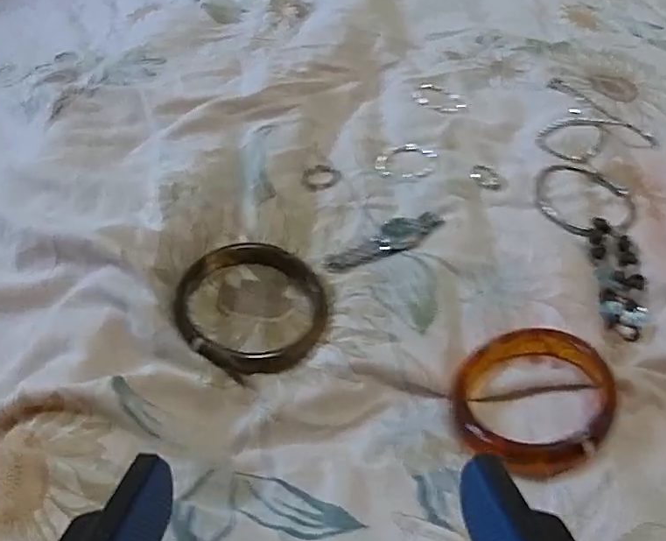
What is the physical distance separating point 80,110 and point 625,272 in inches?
16.07

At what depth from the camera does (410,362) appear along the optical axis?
9.57 inches

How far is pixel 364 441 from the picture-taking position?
0.219m

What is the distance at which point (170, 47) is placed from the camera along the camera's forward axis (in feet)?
1.552

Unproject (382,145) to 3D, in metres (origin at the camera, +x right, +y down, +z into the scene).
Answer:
(0.034, -0.087, 0.368)

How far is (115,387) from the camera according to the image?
202mm

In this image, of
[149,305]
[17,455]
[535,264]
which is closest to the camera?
[17,455]

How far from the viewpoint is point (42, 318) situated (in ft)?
0.801

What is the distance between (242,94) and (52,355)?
239 mm

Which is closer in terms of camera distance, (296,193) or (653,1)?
(296,193)

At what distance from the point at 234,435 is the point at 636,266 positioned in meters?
0.249

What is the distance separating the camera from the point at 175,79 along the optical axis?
16.65 inches

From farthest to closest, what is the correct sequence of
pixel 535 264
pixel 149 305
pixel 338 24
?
pixel 338 24
pixel 535 264
pixel 149 305

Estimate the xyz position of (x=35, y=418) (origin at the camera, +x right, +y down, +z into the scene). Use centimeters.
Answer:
(-12.0, 5.7, 18.7)

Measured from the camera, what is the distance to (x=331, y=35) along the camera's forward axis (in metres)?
0.445

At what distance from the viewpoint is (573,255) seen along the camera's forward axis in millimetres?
293

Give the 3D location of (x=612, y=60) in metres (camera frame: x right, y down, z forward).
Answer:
(0.287, -0.222, 0.474)

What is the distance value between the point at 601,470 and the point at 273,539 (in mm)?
132

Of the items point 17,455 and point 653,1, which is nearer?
point 17,455

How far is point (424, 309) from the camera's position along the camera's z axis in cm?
26.6

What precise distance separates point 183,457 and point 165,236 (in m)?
0.120

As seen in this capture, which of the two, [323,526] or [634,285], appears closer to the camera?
[323,526]

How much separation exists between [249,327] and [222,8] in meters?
0.454
